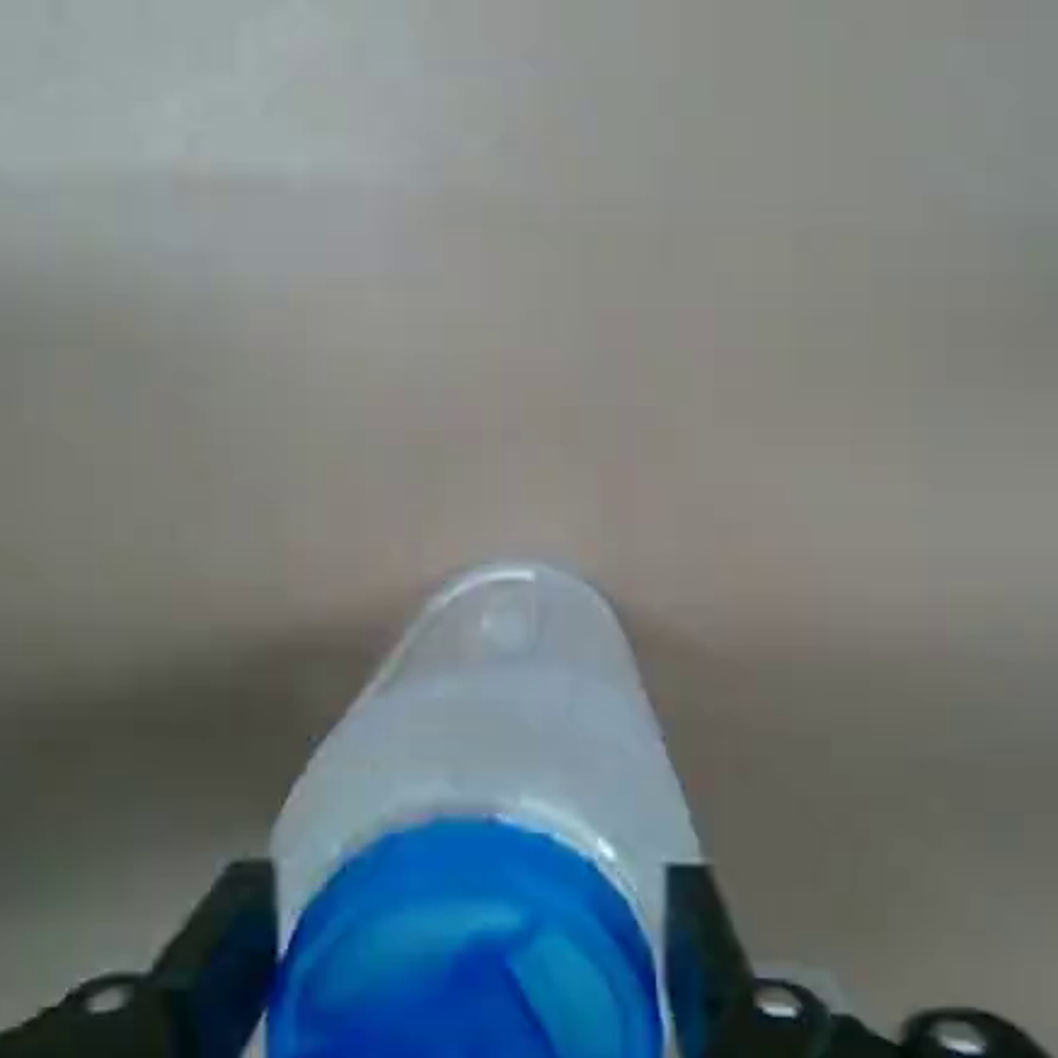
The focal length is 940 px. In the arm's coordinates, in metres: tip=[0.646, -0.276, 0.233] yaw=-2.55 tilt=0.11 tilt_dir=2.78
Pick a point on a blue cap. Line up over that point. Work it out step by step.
Blue cap: at (463, 1015)
Going straight down, the gripper lands at: (475, 899)
Offset right in the image ≈ -0.001 m
Offset up in the image ≈ -0.004 m
Image right, in the arm's axes = (cos(yaw), sin(yaw)) = (cos(-2.55), sin(-2.55)) = (-0.830, -0.558)
Image up, in the arm's axes = (-sin(yaw), cos(yaw)) = (0.558, -0.830)
Move = offset right × image right + offset up × image up = -0.001 × (-0.830, -0.558) + (-0.004) × (0.558, -0.830) = (-0.001, 0.004) m
New position = tip + move = (0.646, -0.276) + (-0.001, 0.004) = (0.645, -0.272) m
Distance to move = √((-0.001)² + 0.004²) = 0.004 m
Lined up already (within 0.02 m)? 0.004 < 0.02, so yes
